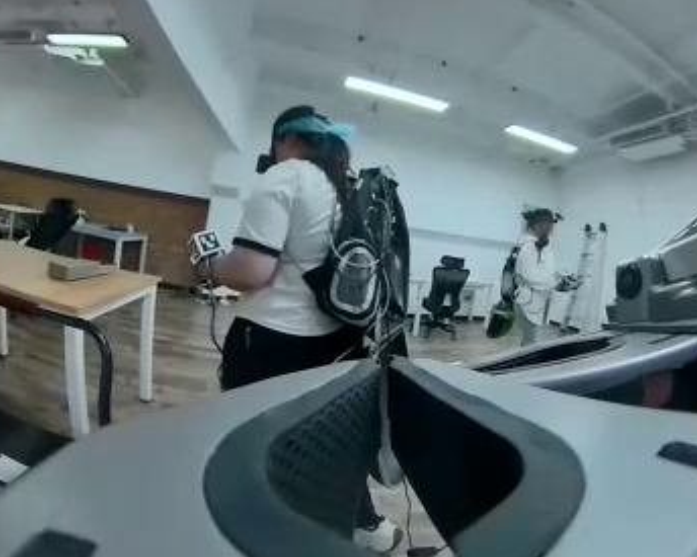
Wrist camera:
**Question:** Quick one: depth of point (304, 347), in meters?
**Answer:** 0.76 m

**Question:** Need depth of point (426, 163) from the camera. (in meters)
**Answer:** 4.41 m

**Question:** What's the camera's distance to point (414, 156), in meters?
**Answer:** 4.36 m

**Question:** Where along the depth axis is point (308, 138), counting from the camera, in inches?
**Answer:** 32 in

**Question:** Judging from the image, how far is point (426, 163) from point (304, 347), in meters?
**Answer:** 4.33 m

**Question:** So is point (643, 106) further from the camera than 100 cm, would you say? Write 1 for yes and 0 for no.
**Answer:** 1

